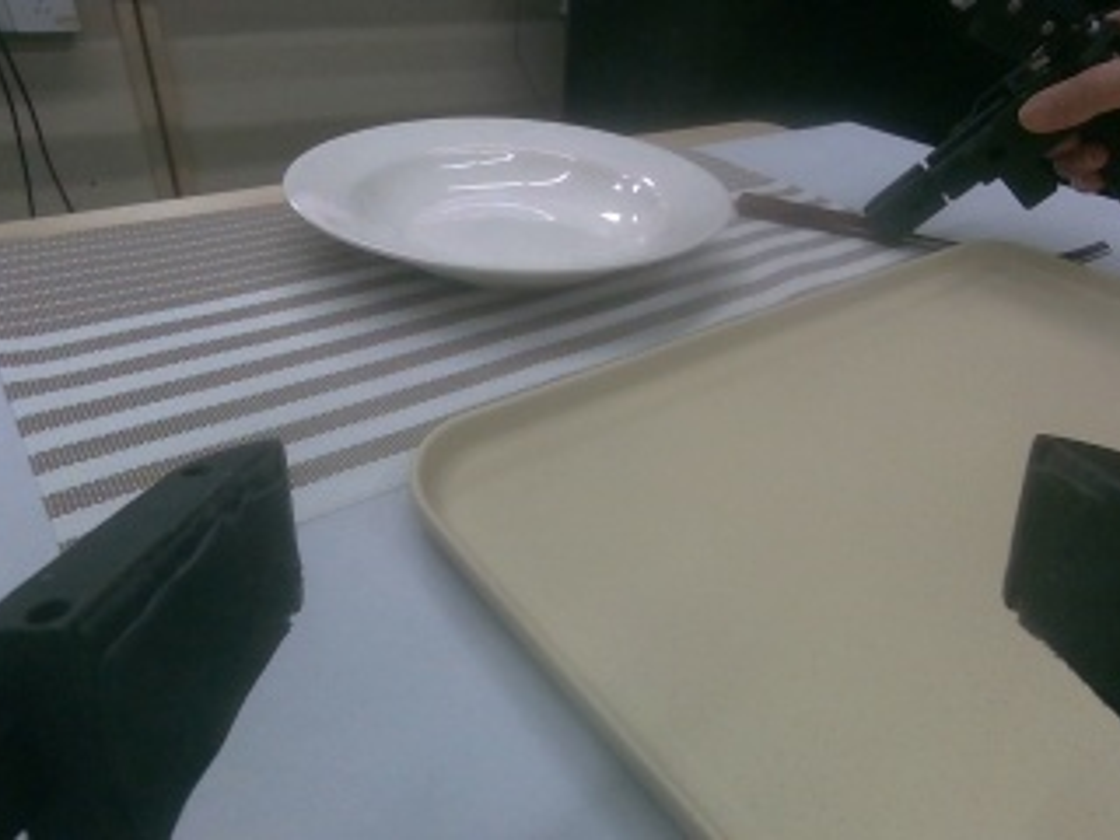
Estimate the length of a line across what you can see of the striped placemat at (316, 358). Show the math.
True size ≈ 34.7 cm
Edges: (11, 402), (825, 285)
Size in pixels = √((825 - 11)² + (402 - 285)²) = 822 px
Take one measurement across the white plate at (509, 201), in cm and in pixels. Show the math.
True size ≈ 20.3 cm
Edges: (292, 203), (729, 203)
Size in pixels = 729 - 292 = 437 px
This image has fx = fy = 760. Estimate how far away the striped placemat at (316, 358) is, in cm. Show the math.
Distance from the camera = focal length × true size / size in pixels = 760 × 34.7 / 822 = 32.1 cm
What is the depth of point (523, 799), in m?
0.159
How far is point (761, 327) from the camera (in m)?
0.318
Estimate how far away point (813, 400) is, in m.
0.288
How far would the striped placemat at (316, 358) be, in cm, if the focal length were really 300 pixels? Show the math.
Distance from the camera = focal length × true size / size in pixels = 300 × 34.7 / 822 = 12.7 cm
